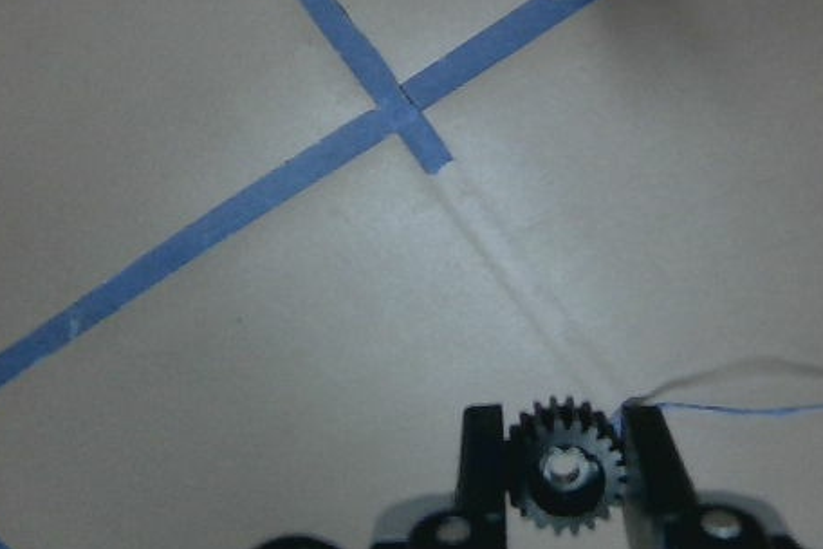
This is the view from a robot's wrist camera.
**Question:** Could you estimate how far the gear located at column 565, row 461 is from the fingertips of the gripper in centimeters? Number only.
**Answer:** 1.0

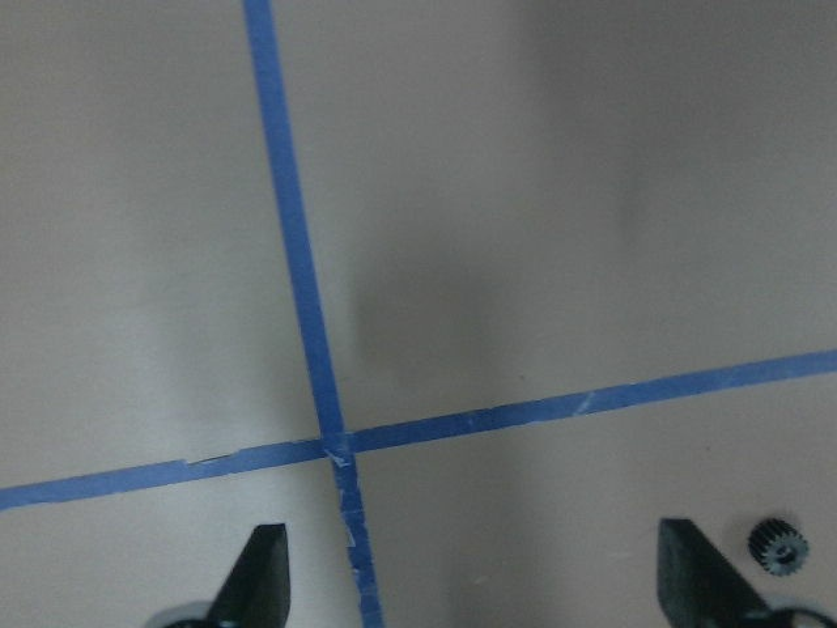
**Question:** Could you estimate how far the small dark toothed bearing gear located at column 777, row 546 is from the fingertips of the gripper in centimeters? Number only.
**Answer:** 18.1

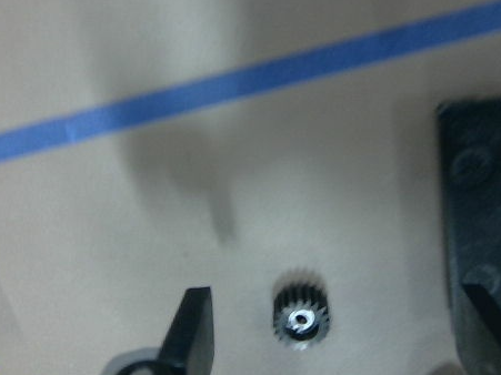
**Question:** Could you estimate how far the small dark toothed bearing gear located at column 301, row 311 is from the fingertips of the gripper in centimeters? Number only.
**Answer:** 6.1

